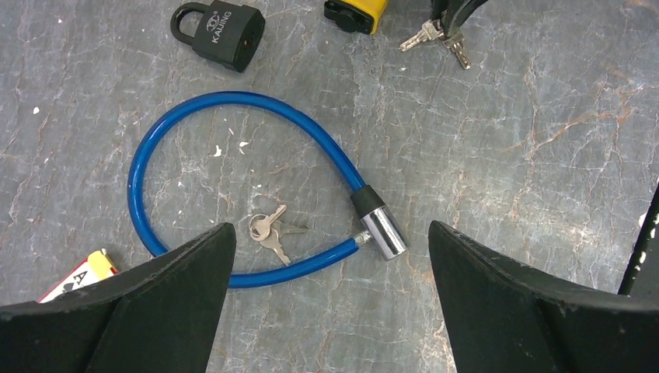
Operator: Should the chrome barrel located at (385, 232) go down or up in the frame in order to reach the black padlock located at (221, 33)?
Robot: up
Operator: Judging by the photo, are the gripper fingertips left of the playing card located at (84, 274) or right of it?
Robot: right
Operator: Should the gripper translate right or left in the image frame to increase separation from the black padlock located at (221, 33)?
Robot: right
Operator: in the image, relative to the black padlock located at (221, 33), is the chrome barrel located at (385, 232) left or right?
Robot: right
